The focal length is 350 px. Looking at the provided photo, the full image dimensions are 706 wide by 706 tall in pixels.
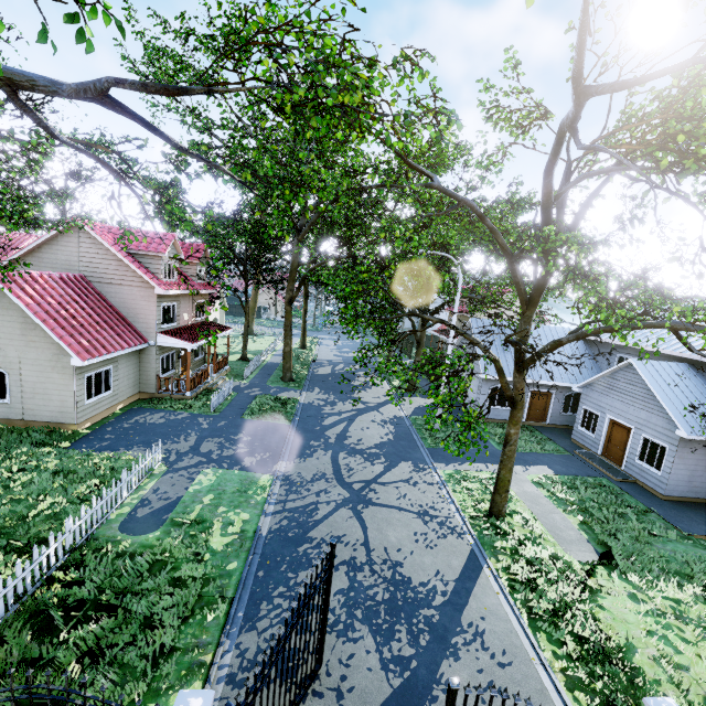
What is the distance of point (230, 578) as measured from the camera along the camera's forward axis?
9.16 meters

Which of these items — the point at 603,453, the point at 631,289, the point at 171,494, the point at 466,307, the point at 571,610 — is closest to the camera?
the point at 571,610

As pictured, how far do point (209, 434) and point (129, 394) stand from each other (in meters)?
6.06

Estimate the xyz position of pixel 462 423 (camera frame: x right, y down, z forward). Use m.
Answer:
(2.92, 1.87, 9.41)

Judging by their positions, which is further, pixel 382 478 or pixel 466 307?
pixel 466 307

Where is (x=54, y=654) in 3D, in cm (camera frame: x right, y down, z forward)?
(-589, 596, 697)

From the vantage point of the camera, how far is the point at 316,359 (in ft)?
125

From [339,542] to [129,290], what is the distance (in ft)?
56.5

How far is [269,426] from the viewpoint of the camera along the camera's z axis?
61.9 ft

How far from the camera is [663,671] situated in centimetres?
778

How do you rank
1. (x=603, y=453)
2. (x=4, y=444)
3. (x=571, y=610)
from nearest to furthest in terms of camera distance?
(x=571, y=610) < (x=4, y=444) < (x=603, y=453)

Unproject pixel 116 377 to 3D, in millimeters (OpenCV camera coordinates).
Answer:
(-12066, 1266, 18000)

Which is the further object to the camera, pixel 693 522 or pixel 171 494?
pixel 693 522

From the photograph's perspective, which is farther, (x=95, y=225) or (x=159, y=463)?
(x=95, y=225)

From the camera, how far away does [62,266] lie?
19.0m

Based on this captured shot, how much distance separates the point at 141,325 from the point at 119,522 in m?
12.2

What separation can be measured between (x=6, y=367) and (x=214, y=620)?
14.4m

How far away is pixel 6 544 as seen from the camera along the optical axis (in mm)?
9172

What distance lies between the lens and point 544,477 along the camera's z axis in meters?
16.2

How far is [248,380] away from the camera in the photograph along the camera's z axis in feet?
88.1

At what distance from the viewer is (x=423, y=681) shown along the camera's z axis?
720 centimetres

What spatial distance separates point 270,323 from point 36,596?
57500 millimetres

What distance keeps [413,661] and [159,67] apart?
48.2m
